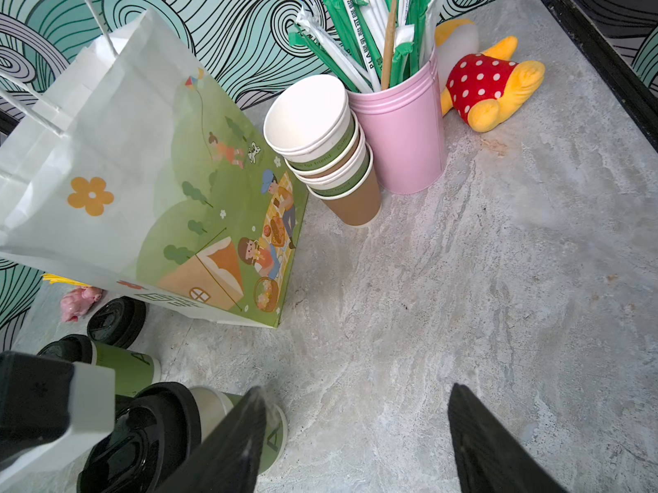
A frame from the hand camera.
> hey which is further back, the white paper bag seen at 121,171 or the loose black lid seen at 117,315
Answer in a sentence.
The loose black lid is the more distant one.
> hey which is further back, the spot at pixel 411,389 or the spot at pixel 361,200
Answer in a sentence.
The spot at pixel 361,200 is the more distant one.
> hey which is further back, the spot at pixel 566,129 or the spot at pixel 427,429
Answer in a sentence.
The spot at pixel 566,129 is the more distant one.
